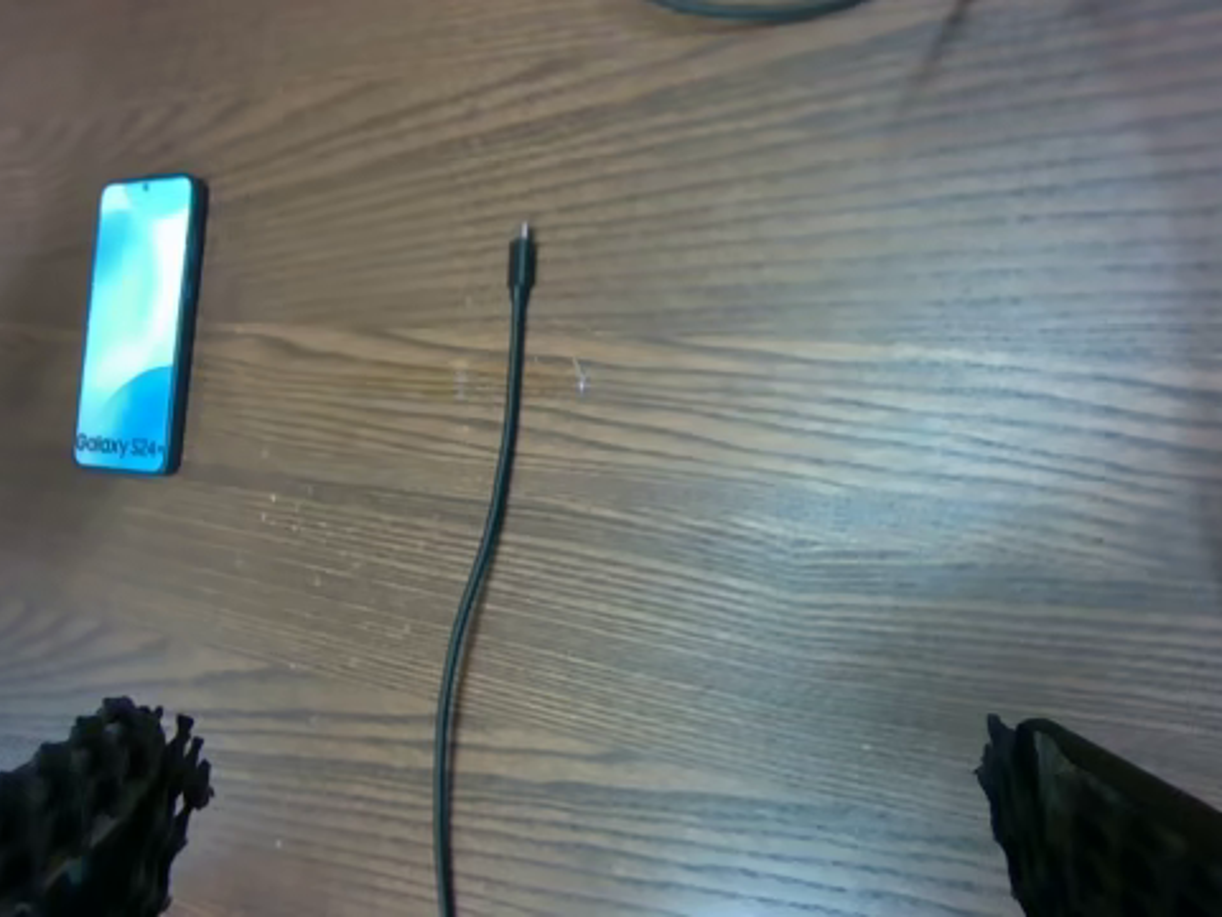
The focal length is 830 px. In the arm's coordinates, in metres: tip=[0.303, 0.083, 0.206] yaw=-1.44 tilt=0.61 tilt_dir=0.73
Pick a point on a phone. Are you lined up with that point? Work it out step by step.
Phone: pixel (148, 227)
Spot straight below the gripper: (830, 589)
Offset right in the picture: about -0.347 m
Offset up in the picture: about 0.175 m
Picture right, in the arm's axes = (cos(yaw), sin(yaw)) = (cos(-1.44), sin(-1.44)) = (0.130, -0.991)
Picture up, in the arm's axes = (-sin(yaw), cos(yaw)) = (0.991, 0.130)
Move = offset right * picture right + offset up * picture up = -0.347 * (0.130, -0.991) + 0.175 * (0.991, 0.130) = (0.128, 0.367) m
New position = tip + move = (0.303, 0.083) + (0.128, 0.367) = (0.431, 0.450) m
Length of the move = sqrt(0.128^2 + 0.367^2) = 0.389 m
Lined up (within 0.02 m)? 0.389 >= 0.02, so no
